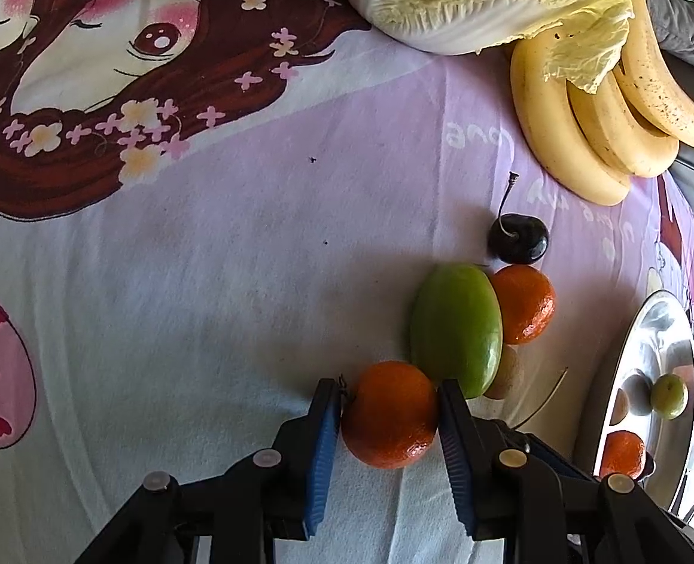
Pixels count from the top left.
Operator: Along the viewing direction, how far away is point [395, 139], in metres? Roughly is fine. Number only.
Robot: 0.16
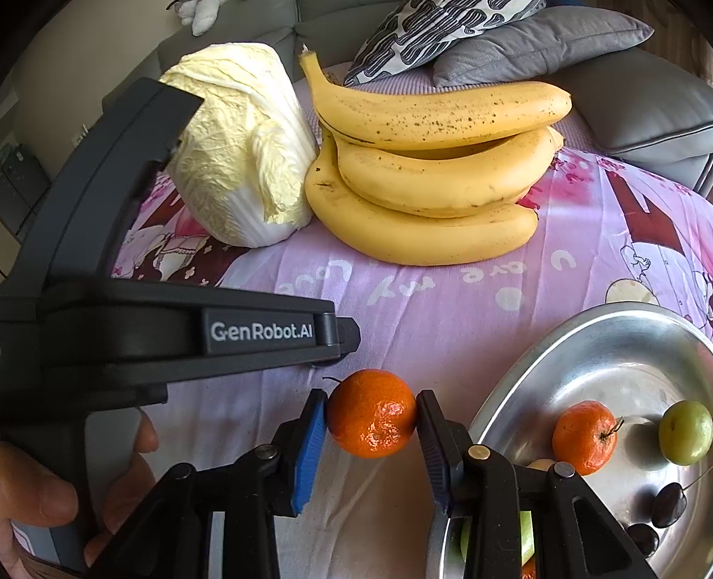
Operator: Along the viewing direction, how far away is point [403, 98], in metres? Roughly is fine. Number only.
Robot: 0.15
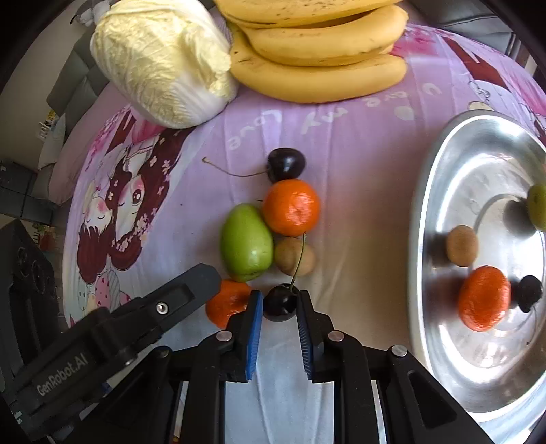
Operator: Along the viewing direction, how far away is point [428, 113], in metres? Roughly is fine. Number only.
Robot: 0.12
